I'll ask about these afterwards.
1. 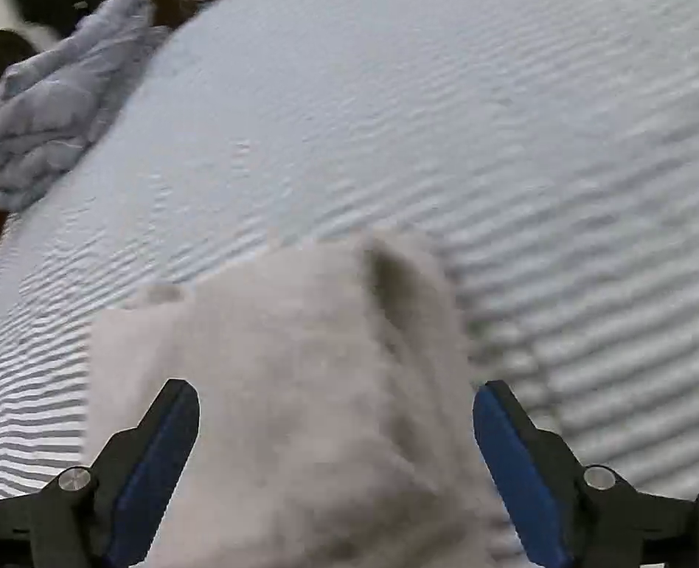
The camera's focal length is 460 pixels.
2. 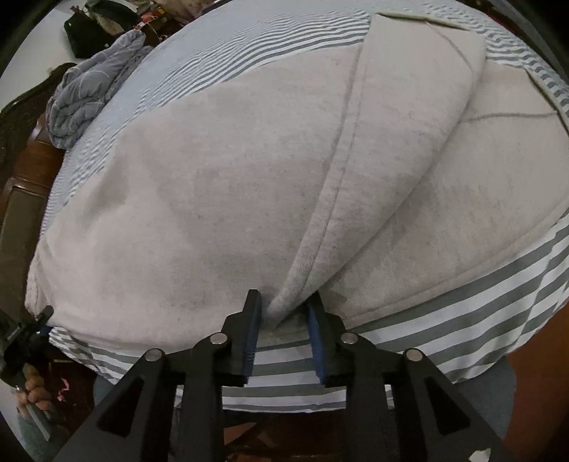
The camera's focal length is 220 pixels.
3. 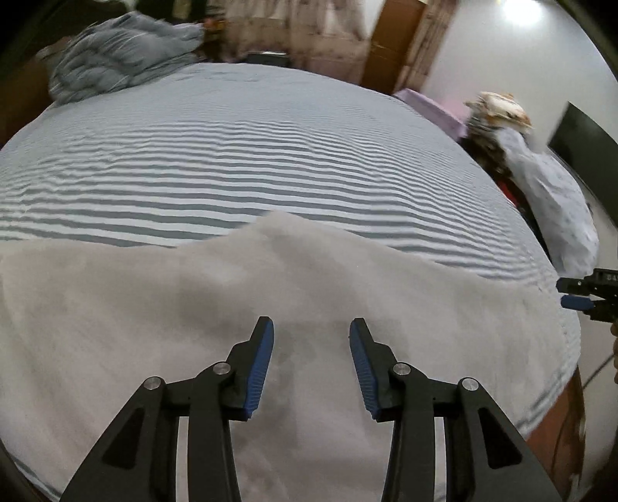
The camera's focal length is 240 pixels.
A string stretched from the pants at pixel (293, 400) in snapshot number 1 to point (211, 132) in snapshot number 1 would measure 482 millimeters.
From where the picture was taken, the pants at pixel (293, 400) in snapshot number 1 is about 206 millimeters away.
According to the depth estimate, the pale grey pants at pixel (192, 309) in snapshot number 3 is 135 millimeters from the camera.
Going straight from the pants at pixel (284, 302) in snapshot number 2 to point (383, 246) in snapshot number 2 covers 57 millimeters.
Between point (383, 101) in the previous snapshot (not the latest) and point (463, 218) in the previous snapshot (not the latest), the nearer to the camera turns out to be point (463, 218) in the previous snapshot (not the latest).
